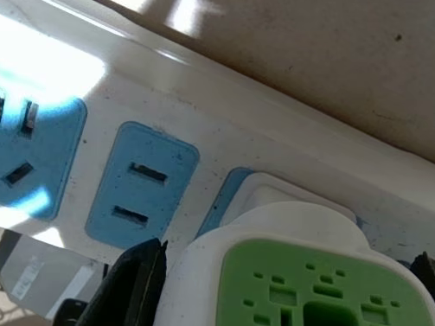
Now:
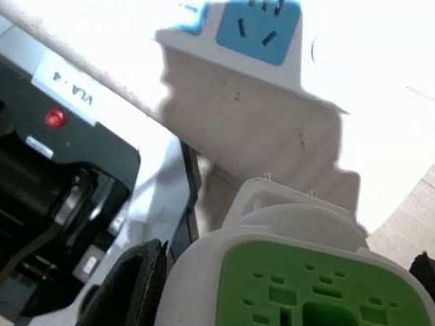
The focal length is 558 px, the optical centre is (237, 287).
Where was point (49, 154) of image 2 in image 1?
hidden
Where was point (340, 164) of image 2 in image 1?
out of view
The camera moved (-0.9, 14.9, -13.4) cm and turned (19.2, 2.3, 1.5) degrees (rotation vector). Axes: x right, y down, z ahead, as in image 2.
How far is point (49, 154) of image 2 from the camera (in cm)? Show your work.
Same point in image 1: hidden, so can't triangulate
Estimated depth ≈ 89.4 cm
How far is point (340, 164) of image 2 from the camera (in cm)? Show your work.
Same point in image 1: out of view, so can't triangulate
Estimated depth ≈ 31.5 cm
